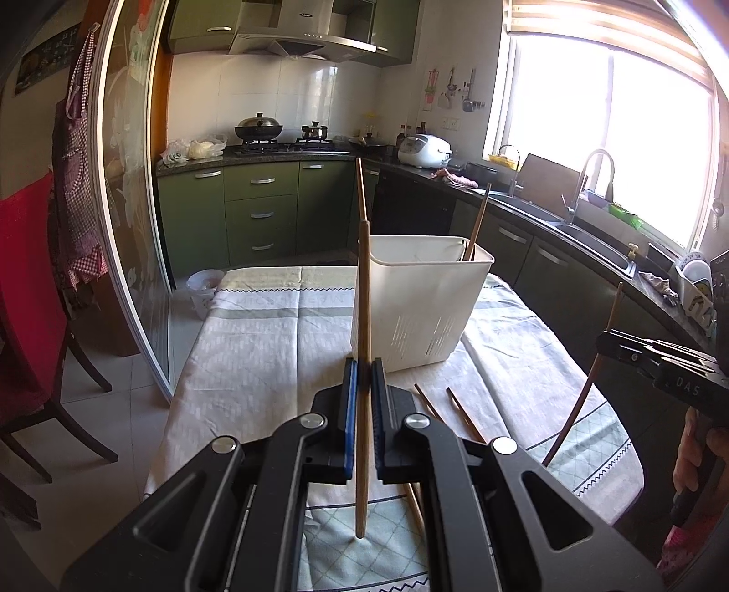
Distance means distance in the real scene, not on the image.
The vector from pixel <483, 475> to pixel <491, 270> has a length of 112.2 cm.
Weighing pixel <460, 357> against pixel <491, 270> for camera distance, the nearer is pixel <460, 357>.
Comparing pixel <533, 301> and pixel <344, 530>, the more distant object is pixel <533, 301>.
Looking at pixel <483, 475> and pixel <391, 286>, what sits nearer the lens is pixel <483, 475>.
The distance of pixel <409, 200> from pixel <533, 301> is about 80.3 cm.
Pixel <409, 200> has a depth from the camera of 138.0 cm.
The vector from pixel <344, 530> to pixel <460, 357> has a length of 27.5 cm.
